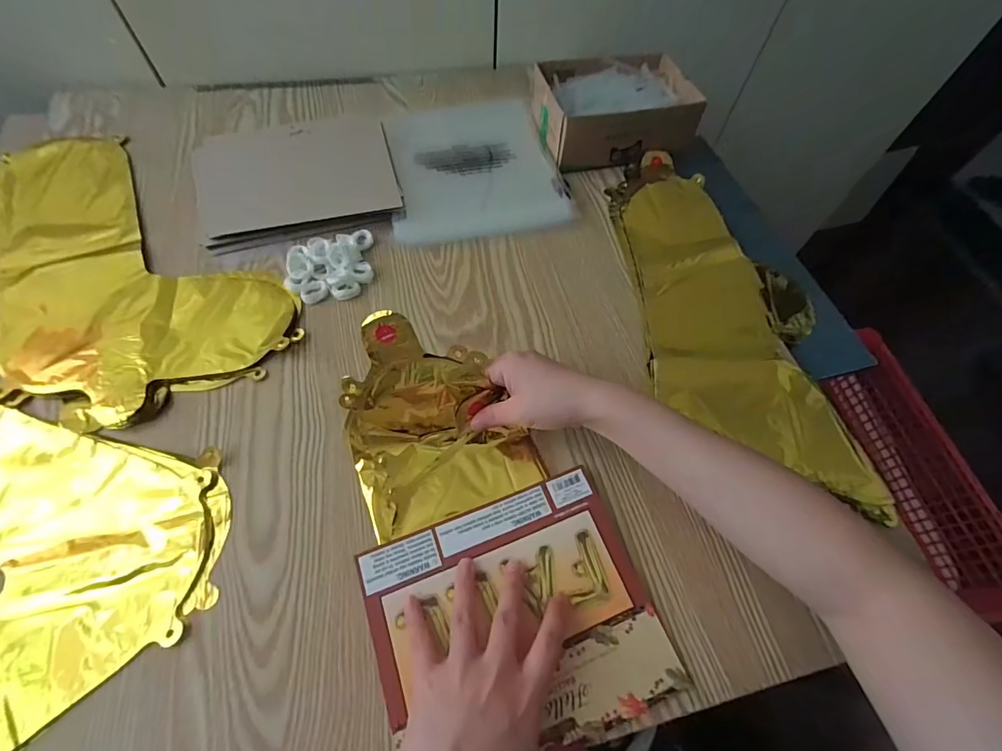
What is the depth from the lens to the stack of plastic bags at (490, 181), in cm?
55.1
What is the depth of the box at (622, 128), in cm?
56.6
